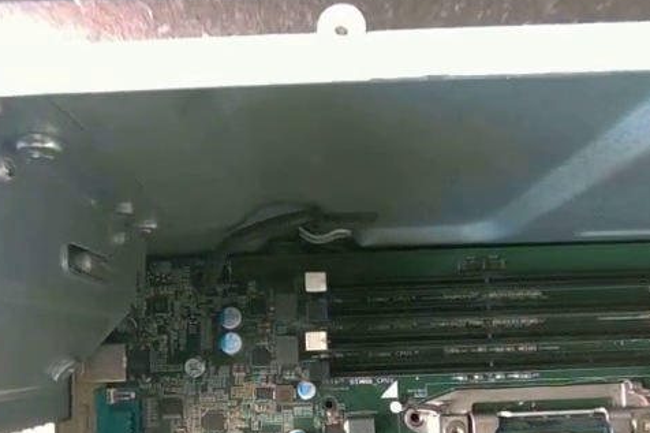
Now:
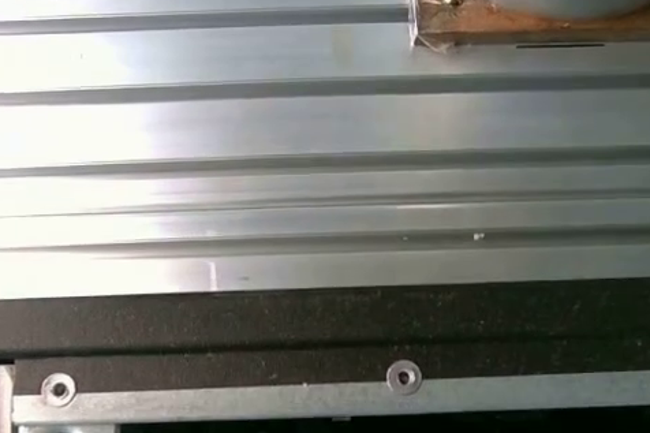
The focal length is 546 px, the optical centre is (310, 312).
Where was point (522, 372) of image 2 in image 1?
[504, 23]
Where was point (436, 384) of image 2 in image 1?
[384, 37]
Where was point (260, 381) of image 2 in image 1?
[144, 36]
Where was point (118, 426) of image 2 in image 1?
out of view
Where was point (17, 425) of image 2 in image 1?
out of view
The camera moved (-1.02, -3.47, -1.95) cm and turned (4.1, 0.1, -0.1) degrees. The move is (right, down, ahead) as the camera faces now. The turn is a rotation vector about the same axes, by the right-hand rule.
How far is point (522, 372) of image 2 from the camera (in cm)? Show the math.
Match in image 1: (504, 23)
Lens distortion: small
Without the rotation = (504, 23) rotated by (-4.1, -0.1, 0.1) degrees = (497, 72)
Disparity in y = 72 − 372 = -300 px
Pixels from centre = 72 − 312 = -240 px
Depth = (focal length × move down − pixels from centre × move ahead) / disparity = (546 × (-3.47) − (-240) × (-1.95)) / (-300) = (-1894.62 − 468) / (-300) = -2362.62 / (-300) = 7.9 cm
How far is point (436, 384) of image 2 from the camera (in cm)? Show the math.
Match in image 1: (384, 37)
Lens distortion: small
Without the rotation = (384, 37) rotated by (-4.1, -0.1, 0.1) degrees = (381, 85)
Disparity in y = 85 − 384 = -299 px
Pixels from centre = 85 − 312 = -227 px
Depth = (focal length × move down − pixels from centre × move ahead) / disparity = (546 × (-3.47) − (-227) × (-1.95)) / (-299) = (-1894.62 − 442.65) / (-299) = -2337.27 / (-299) = 7.8 cm
